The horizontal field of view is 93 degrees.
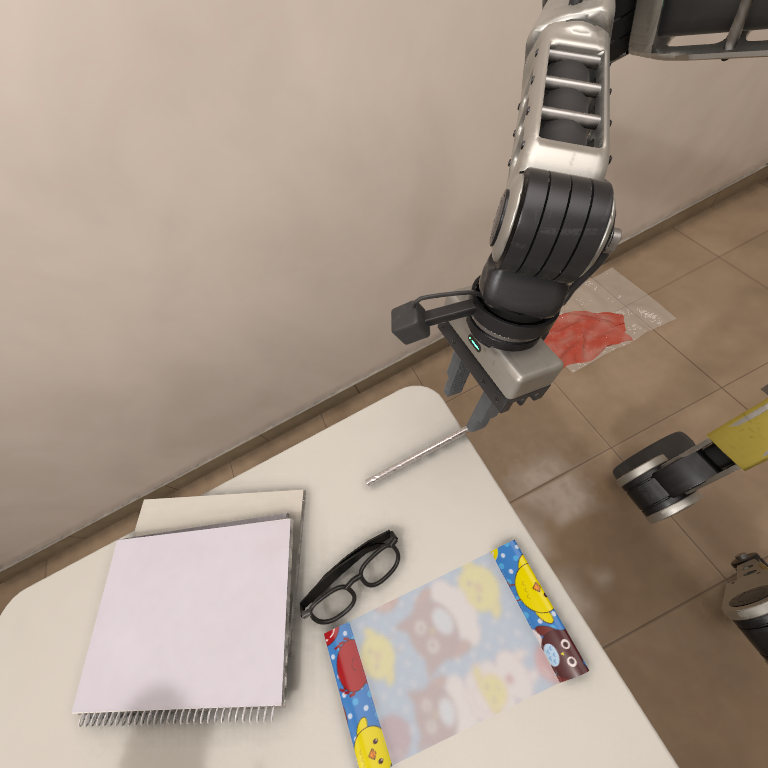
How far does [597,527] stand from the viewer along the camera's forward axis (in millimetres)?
1048

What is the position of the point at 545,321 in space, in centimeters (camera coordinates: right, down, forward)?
(12.3, -4.8, 27.7)

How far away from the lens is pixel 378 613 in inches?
16.80

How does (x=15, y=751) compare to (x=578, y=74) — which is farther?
(x=15, y=751)

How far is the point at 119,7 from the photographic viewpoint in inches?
18.90

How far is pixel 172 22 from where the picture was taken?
0.509 metres

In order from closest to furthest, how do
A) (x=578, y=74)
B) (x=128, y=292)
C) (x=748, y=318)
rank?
(x=578, y=74) → (x=128, y=292) → (x=748, y=318)

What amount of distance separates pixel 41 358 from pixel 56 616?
22.04 inches

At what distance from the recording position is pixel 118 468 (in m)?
1.191

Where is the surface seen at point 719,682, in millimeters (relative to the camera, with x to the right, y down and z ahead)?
(784, 698, 849)

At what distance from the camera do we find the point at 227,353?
101.1 centimetres

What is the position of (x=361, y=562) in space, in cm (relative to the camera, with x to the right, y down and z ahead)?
(-2.8, 22.5, 45.7)

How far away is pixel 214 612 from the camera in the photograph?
17.34 inches

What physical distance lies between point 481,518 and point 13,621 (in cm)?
68.6

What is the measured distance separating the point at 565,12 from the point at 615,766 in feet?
2.127

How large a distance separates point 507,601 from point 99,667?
49.5 cm

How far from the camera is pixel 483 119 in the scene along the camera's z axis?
2.640ft

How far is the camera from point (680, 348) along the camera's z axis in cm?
123.5

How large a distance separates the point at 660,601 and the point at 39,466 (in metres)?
1.736

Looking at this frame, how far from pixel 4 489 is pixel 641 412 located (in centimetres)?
194.1

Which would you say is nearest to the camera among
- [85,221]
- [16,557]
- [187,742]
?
[187,742]

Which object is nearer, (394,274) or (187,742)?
(187,742)
